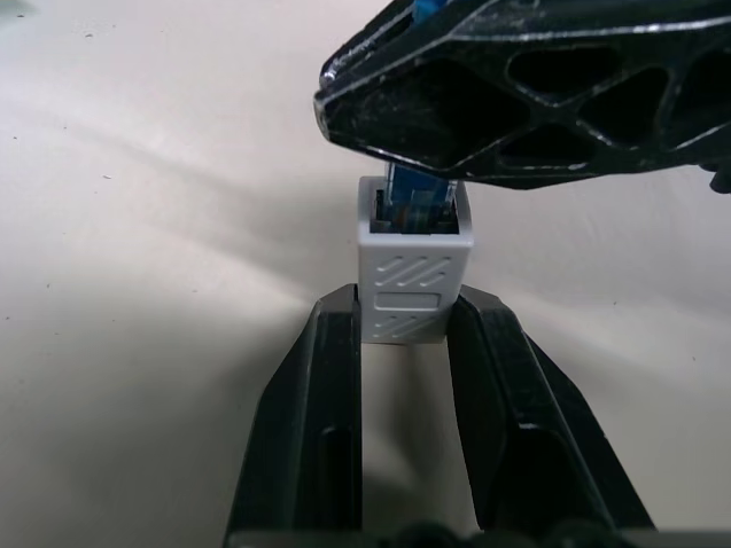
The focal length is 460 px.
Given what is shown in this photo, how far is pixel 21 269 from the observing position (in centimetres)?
10.7

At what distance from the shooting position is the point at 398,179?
0.074 metres

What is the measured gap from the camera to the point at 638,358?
0.107 meters

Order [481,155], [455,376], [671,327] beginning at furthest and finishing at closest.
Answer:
[671,327], [455,376], [481,155]

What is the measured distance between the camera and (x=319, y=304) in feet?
0.288

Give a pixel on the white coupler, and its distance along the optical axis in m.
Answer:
[410, 279], 0.083 m

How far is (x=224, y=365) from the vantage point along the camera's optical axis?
99mm

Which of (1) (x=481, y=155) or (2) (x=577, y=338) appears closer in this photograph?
(1) (x=481, y=155)

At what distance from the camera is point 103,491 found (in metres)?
0.082

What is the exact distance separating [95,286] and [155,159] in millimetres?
45

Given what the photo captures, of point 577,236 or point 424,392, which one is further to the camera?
point 577,236

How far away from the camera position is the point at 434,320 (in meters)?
0.092

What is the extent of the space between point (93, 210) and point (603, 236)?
143 millimetres

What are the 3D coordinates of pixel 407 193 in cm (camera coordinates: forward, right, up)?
(7.6, 0.7, 1.4)

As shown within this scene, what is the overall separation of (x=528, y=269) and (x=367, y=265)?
57 millimetres

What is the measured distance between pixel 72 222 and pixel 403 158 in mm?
98

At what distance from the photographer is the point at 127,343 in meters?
0.100

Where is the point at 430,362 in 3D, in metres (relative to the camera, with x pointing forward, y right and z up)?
(0.101, 0.015, -0.020)
